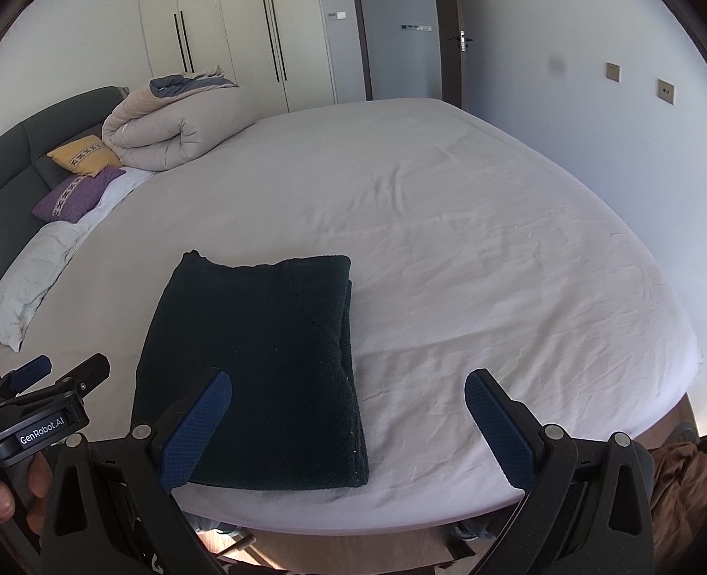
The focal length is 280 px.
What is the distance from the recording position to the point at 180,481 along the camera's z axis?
0.199 ft

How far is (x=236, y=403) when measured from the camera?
0.225 m

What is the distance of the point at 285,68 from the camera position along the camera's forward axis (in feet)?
6.019

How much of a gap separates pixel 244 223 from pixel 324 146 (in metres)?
0.408

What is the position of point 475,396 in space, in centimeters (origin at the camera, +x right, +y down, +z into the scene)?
(4.8, 4.2, 10.0)

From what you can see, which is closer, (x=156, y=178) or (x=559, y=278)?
(x=559, y=278)

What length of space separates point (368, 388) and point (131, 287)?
460 mm

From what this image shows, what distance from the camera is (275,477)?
0.585 feet

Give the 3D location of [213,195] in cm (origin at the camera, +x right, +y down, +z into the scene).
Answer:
(-35.0, -23.2, 63.2)

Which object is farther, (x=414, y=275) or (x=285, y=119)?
(x=285, y=119)

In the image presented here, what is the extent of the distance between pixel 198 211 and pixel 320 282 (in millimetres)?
440

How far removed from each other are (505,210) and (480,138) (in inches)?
16.99

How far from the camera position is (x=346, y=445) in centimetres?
19.5

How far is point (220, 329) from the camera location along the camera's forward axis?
288 mm

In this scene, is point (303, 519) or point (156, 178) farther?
point (156, 178)

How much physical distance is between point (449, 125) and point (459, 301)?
2.593 feet

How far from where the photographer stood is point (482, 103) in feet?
5.477

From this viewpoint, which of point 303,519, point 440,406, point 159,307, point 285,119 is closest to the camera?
point 303,519

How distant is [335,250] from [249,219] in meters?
0.208

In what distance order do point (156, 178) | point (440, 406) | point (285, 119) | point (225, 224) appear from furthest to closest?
point (285, 119) > point (156, 178) > point (225, 224) > point (440, 406)

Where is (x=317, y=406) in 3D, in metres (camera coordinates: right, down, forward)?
(-0.029, 0.097, 0.219)

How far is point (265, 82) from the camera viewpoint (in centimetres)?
190.8

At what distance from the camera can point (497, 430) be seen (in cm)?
8.0
